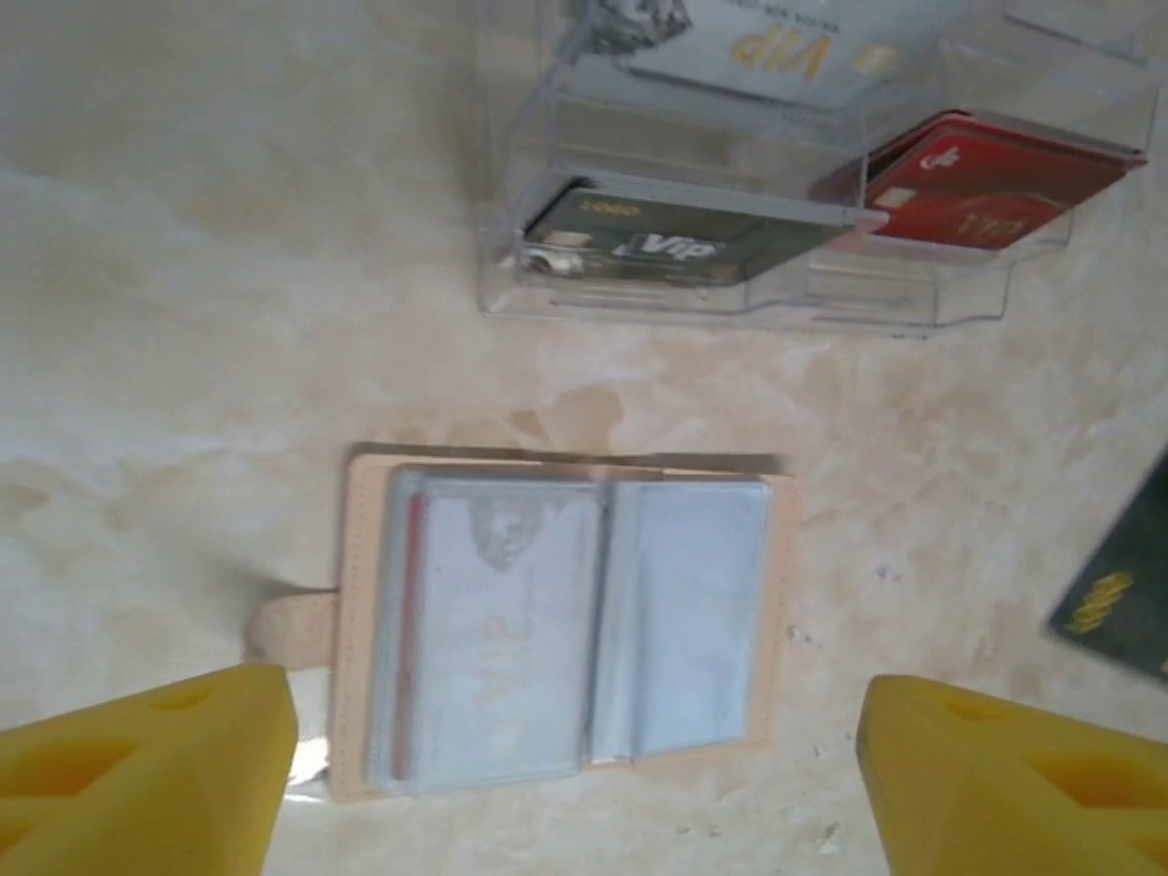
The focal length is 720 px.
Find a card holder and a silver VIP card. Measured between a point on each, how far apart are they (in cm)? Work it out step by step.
Card holder: pixel (685, 612), depth ≈ 24.8 cm
Silver VIP card: pixel (767, 46), depth ≈ 17.0 cm
Difference across the image ≈ 15.3 cm
Depth difference = 24.8 − 17.0 = 7.8 cm
Distance = √(difference across the image² + depth difference²) = √(15.3² + 7.8²) = 17.2 cm
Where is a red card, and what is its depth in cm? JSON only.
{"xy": [986, 181], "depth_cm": 21.5}
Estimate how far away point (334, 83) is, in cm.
19.4
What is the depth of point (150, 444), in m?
0.183
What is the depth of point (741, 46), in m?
0.168
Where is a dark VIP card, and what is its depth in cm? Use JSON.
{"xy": [676, 238], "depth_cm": 20.1}
